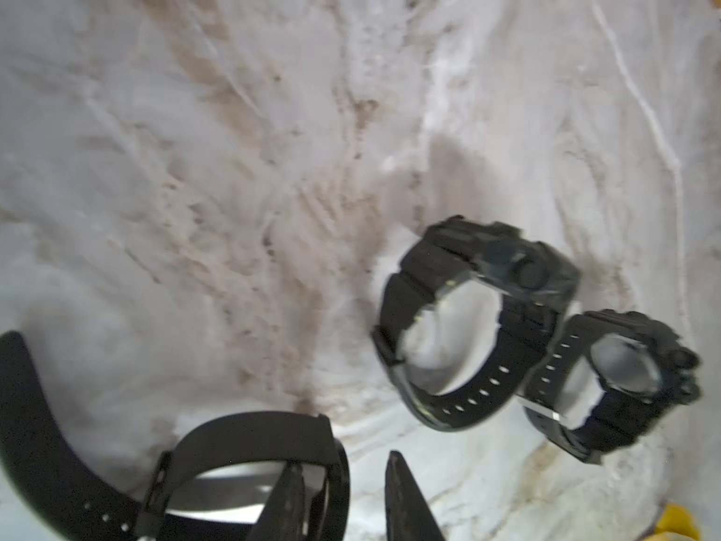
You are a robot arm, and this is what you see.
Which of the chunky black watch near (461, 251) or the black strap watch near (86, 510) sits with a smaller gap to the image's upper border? the chunky black watch
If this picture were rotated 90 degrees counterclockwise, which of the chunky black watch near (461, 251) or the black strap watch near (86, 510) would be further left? the chunky black watch
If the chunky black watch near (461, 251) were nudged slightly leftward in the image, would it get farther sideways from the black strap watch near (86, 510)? no
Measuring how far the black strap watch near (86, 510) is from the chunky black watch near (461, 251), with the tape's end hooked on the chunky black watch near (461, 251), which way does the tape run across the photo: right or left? left
